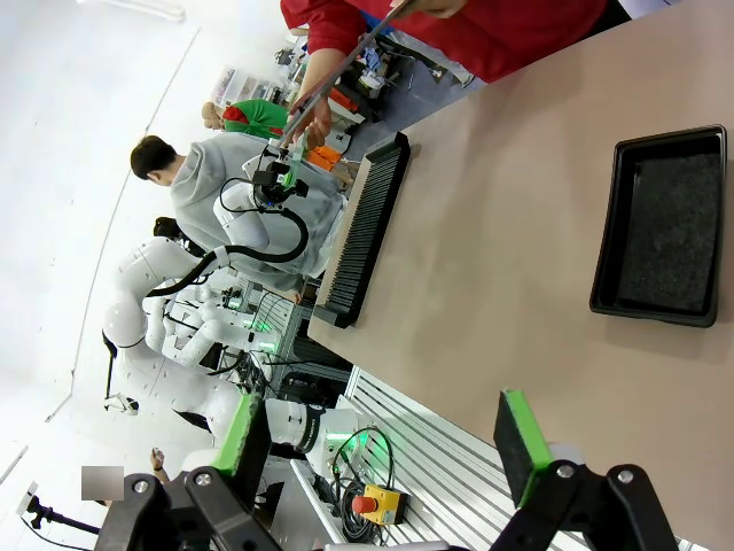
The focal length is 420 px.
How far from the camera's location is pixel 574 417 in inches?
14.66

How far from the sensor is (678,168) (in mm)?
316

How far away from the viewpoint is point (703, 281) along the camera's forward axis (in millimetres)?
271

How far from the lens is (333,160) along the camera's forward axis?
3.953m

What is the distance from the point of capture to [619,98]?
1.366 ft

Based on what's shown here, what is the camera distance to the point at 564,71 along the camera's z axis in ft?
1.723

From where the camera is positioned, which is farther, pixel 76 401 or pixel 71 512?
pixel 76 401

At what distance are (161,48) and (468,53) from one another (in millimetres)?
5223

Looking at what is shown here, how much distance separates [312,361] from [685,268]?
2035 millimetres

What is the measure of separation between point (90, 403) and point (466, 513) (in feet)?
17.996

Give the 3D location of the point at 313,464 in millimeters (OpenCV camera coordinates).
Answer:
(-146, 476, 1016)

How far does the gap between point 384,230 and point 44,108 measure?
5.234 m

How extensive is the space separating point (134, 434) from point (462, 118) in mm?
5036

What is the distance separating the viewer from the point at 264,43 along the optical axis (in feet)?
15.744

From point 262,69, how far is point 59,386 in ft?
16.537

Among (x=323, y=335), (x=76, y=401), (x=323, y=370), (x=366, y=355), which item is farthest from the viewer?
(x=76, y=401)

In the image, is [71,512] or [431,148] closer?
[431,148]

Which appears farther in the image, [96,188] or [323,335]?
[96,188]

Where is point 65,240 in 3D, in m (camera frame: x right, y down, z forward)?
(-3.726, -0.542, 4.099)

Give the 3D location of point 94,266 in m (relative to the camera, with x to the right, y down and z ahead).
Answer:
(-3.416, -0.220, 4.354)

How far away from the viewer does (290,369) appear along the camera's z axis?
6.819 ft

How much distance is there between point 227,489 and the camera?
3.66 inches

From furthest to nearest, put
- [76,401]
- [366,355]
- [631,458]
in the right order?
[76,401] > [366,355] > [631,458]
